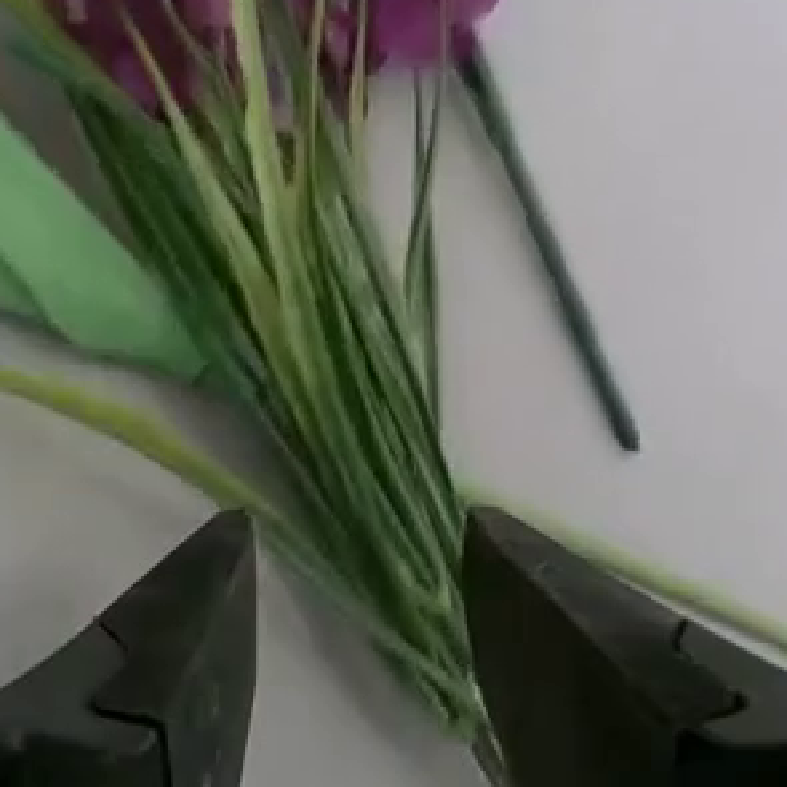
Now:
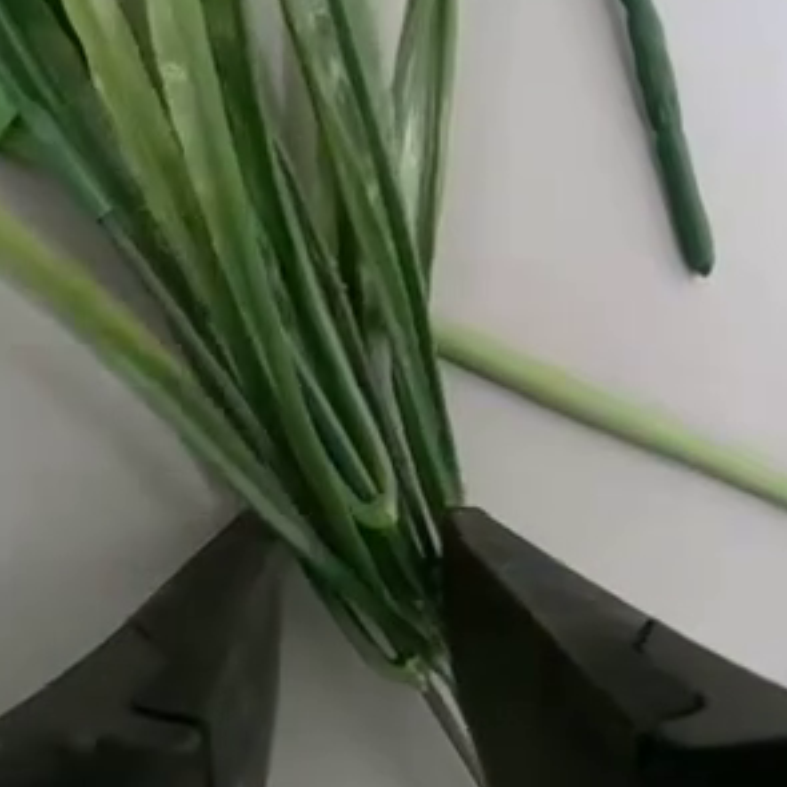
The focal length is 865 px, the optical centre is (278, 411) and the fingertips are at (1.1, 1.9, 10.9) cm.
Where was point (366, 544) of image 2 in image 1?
[428, 625]
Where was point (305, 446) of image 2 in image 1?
[382, 548]
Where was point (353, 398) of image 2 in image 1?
[412, 515]
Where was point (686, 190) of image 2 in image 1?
[612, 392]
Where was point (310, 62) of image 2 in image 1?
[361, 308]
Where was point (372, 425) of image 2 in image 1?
[426, 533]
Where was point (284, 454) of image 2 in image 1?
[368, 557]
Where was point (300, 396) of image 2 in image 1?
[376, 513]
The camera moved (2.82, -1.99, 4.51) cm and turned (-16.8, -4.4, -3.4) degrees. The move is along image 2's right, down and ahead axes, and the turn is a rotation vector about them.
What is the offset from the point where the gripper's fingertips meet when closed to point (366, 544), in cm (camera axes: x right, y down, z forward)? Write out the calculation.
In image 1: (428, 625)
Lens distortion: small
Corrected for the turn = (428, 625) rotated by (16.8, 4.4, 3.4) degrees = (487, 379)
Disparity in y = 379 - 544 = -165 px
Pixels from centre = 379 - 411 = -32 px
Depth = (focal length * move down - pixels from centre * move ahead) / disparity = (865 * (-1.99) - (-32) * 4.51) / (-165) = (-1721.35 - (-144.32)) / (-165) = -1577.03 / (-165) = 9.6 cm
Right of the camera = (x - centre x) * depth / focal length = (366 - 278) * 9.6 / 865 = 1.0 cm
Down from the camera = (y - centre y) * depth / focal length = (544 - 411) * 9.6 / 865 = 1.5 cm
Offset = (right, down, depth) - fingertips = (1.0, 1.5, 9.6) - (1.1, 1.9, 10.9) = (-0.1, -0.4, -1.3) cm
Between the fingers? yes
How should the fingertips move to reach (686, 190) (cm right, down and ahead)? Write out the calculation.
In image 1: (612, 392)
Lens distortion: small
Corrected for the turn = (612, 392) rotated by (16.8, 4.4, 3.4) degrees = (718, 148)
Disparity in y = 148 - 190 = -42 px
Pixels from centre = 148 - 411 = -263 px
Depth = (focal length * move down - pixels from centre * move ahead) / disparity = (865 * (-1.99) - (-263) * 4.51) / (-42) = (-1721.35 - (-1186.13)) / (-42) = -535.22 / (-42) = 12.7 cm
Right of the camera = (x - centre x) * depth / focal length = (686 - 278) * 12.7 / 865 = 6.0 cm
Down from the camera = (y - centre y) * depth / focal length = (190 - 411) * 12.7 / 865 = -3.2 cm
Offset = (right, down, depth) - fingertips = (6.0, -3.2, 12.7) - (1.1, 1.9, 10.9) = (4.9, -5.1, 1.8) cm
Between the fingers? no
